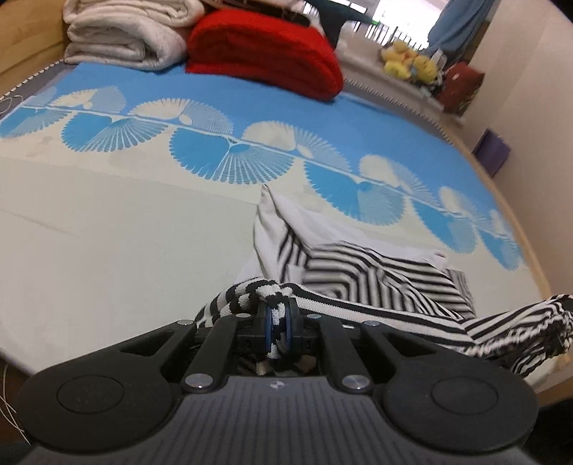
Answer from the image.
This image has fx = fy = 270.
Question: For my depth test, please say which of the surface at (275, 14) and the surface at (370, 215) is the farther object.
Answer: surface at (275, 14)

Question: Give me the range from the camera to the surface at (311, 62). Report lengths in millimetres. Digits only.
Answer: 739

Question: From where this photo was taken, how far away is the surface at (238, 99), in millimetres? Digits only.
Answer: 705

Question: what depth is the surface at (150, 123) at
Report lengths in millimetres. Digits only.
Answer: 519

